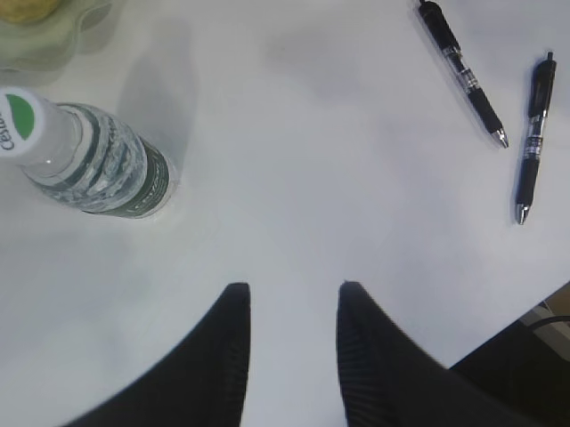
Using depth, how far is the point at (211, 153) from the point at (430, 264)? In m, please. roughly 0.203 m
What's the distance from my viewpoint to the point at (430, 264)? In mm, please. roughly 361 mm
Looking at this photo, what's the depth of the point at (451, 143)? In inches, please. roughly 14.6 in
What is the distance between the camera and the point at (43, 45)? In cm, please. roughly 35.9 cm
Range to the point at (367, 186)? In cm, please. roughly 36.7 cm
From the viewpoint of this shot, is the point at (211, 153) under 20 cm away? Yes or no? no
